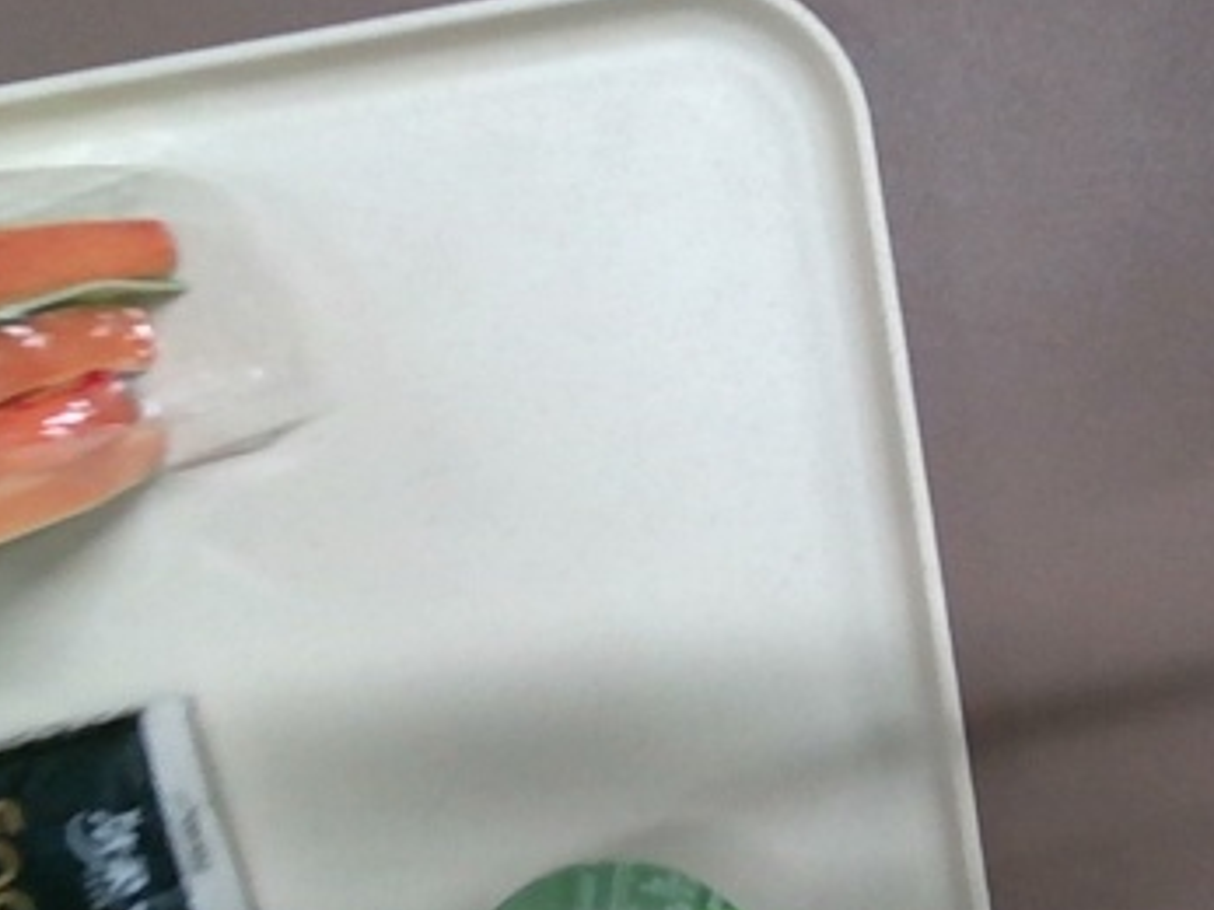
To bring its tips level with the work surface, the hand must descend 12.3 centimetres.
